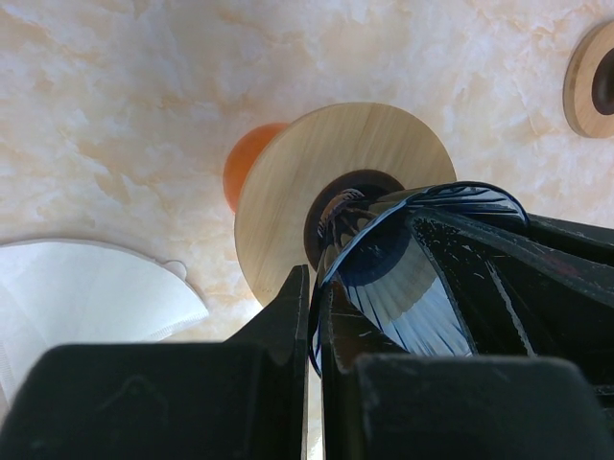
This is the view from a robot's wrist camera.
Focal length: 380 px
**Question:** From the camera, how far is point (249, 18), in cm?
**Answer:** About 26.6 centimeters

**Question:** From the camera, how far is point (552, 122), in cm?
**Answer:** About 39.8 centimeters

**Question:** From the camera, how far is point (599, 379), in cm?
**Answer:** About 11.7 centimeters

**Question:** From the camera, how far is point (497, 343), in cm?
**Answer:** About 14.7 centimeters

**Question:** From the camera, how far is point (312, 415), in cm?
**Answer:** About 39.4 centimeters

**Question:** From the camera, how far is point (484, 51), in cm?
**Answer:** About 34.3 centimeters

